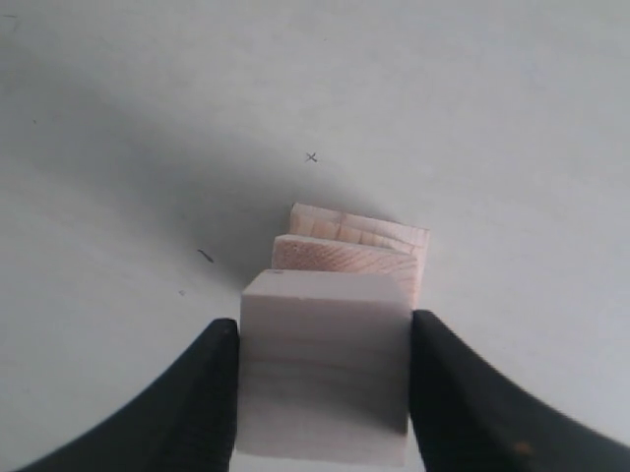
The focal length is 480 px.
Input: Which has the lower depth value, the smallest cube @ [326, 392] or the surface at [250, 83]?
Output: I'd say the smallest cube @ [326, 392].
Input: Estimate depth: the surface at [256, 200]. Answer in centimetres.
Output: 35.7 cm, roughly.
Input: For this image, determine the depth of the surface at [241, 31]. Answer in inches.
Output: Somewhere near 14.2 in.
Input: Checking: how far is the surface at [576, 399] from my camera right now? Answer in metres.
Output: I'd say 0.337 m.
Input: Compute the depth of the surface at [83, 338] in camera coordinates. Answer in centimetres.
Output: That's 36.5 cm.
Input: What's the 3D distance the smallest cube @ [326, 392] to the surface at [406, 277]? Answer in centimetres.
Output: It's about 5.7 cm.
